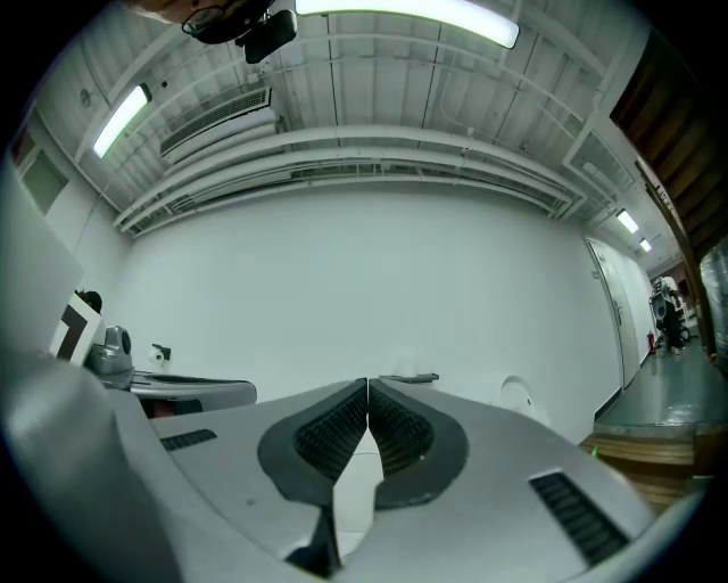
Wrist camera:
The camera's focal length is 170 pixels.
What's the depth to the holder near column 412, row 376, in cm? approximately 82.2 cm
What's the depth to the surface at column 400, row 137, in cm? approximately 97.1 cm
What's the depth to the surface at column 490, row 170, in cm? approximately 110.7 cm
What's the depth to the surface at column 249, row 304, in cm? approximately 102.3 cm
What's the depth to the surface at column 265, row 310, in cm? approximately 100.6 cm
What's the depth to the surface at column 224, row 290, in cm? approximately 106.3 cm
